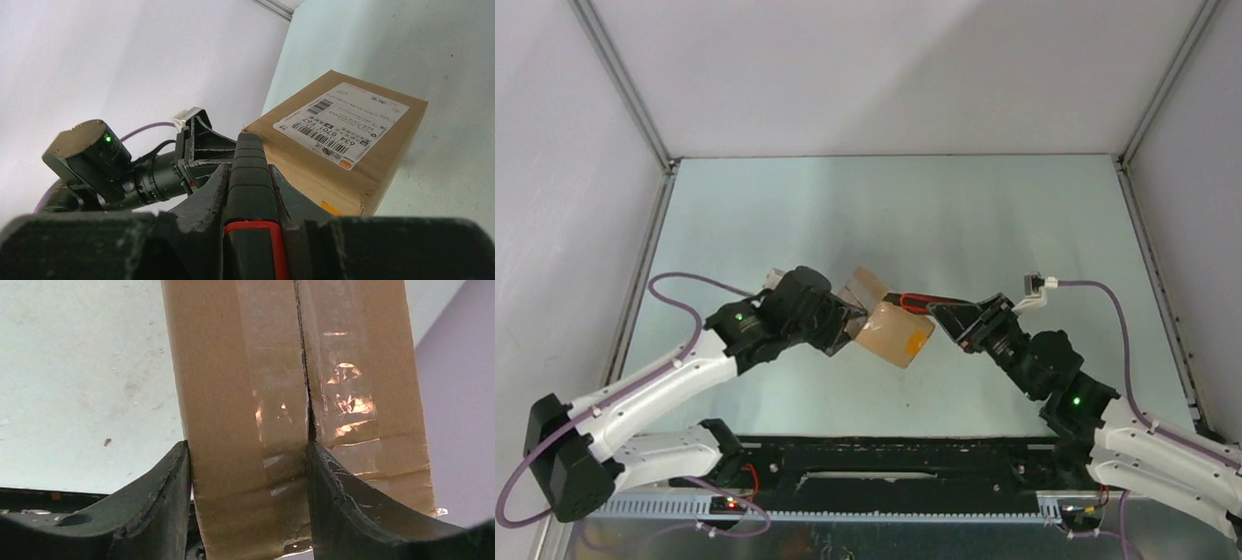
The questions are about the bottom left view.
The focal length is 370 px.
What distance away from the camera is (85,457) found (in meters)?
0.309

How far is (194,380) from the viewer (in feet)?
0.437

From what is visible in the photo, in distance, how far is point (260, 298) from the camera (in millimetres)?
134

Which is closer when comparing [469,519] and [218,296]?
[218,296]

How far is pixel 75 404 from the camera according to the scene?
0.893ft

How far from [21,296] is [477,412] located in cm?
75.3

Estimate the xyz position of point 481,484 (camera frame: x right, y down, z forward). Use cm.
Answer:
(43.2, 11.9, 66.3)

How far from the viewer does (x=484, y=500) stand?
0.656 metres

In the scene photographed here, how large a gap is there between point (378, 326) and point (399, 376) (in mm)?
22

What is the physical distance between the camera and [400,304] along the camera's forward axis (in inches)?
5.72

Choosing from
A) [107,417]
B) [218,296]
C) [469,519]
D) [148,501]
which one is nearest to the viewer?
[148,501]

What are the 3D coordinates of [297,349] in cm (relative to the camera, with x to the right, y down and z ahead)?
(1.9, -2.7, 13.8)

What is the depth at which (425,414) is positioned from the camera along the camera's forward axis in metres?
0.735

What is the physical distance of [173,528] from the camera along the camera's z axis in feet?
0.339

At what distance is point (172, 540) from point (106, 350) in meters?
0.197

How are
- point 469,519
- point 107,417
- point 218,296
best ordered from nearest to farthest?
point 218,296
point 107,417
point 469,519

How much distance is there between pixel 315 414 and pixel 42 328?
18.1 cm

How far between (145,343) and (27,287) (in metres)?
0.089

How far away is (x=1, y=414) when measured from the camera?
23.9 cm

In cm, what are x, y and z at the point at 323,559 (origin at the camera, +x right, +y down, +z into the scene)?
(2.3, 4.2, 11.1)

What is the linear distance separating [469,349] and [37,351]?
77.0 centimetres

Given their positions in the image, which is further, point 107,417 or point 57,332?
point 107,417
